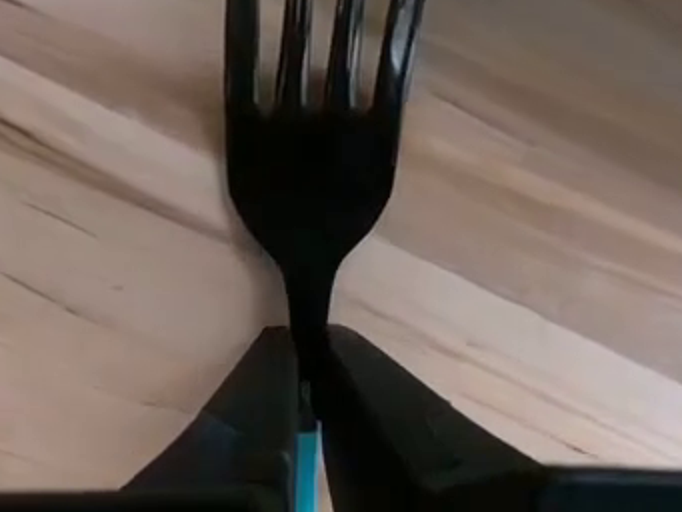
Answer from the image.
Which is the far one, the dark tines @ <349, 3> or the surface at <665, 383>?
That would be the surface at <665, 383>.
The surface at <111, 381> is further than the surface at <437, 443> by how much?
The surface at <111, 381> is 1.0 inches farther back.
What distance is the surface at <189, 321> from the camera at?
It's roughly 3.5 inches from the lens.
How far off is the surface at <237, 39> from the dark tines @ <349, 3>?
Roughly 0.6 inches in a straight line.
